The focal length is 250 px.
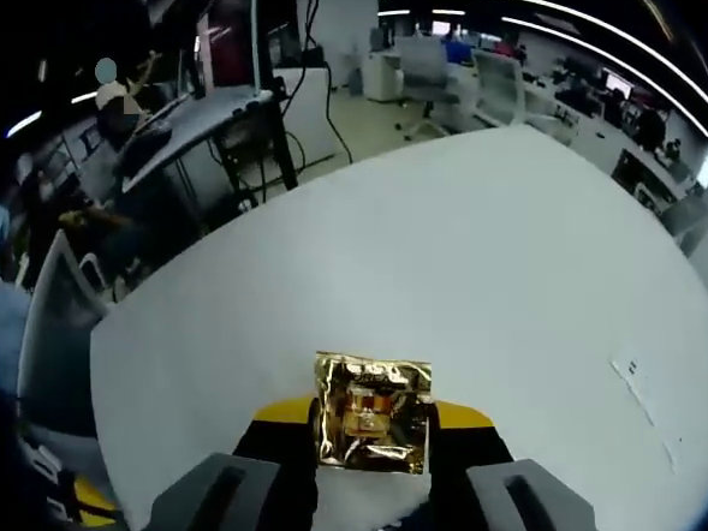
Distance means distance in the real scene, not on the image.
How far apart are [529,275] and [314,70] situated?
1752mm

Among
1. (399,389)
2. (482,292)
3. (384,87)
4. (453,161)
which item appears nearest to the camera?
(399,389)

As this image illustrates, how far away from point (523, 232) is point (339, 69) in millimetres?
3833

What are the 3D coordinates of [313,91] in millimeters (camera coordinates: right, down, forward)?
(-299, -1200, 1441)

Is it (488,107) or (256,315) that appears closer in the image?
(256,315)

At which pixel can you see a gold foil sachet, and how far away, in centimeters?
(373, 405), 10.8 centimeters

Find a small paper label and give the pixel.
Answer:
(643, 393)

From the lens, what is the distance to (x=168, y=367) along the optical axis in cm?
19.9

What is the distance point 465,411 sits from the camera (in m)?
0.086

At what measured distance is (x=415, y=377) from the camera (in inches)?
4.45

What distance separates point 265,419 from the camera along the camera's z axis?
3.18 inches

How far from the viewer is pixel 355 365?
4.64 inches

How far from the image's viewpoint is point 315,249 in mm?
278

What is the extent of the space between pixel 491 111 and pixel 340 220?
1.632 m

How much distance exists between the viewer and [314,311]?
0.752ft

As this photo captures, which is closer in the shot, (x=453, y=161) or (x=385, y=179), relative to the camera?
(x=385, y=179)

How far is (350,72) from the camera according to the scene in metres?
2.818

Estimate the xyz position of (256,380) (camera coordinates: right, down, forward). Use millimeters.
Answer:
(-85, 96, 191)

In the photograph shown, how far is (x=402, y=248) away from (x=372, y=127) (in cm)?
235.3
